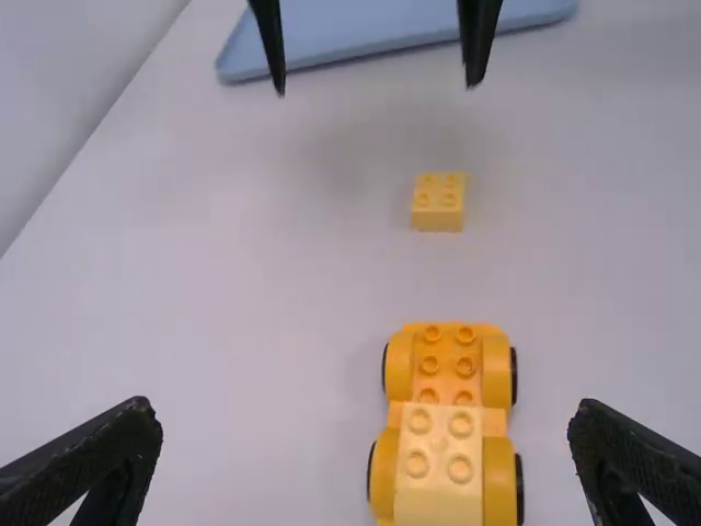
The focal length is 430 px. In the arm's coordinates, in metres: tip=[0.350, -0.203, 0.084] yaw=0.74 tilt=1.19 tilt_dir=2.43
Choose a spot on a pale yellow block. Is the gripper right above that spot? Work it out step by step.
Pale yellow block: at (438, 482)
Spot straight below the gripper: (427, 502)
Gap right in the picture ~ 0.004 m
Gap up in the picture ~ 0.006 m
Picture right, in the arm's axes = (cos(yaw), sin(yaw)) = (cos(0.74), sin(0.74)) = (0.738, 0.674)
Picture up, in the arm's axes = (-sin(yaw), cos(yaw)) = (-0.674, 0.738)
Move = gap right * picture right + gap up * picture up = 0.004 * (0.738, 0.674) + 0.006 * (-0.674, 0.738) = (-0.001, 0.007) m
Goal = tip + move = (0.350, -0.203) + (-0.001, 0.007) = (0.349, -0.196) m
Length of the move = sqrt((-0.001)**2 + 0.007**2) = 0.007 m
Lined up (within 0.02 m)? 0.007 < 0.02, so yes
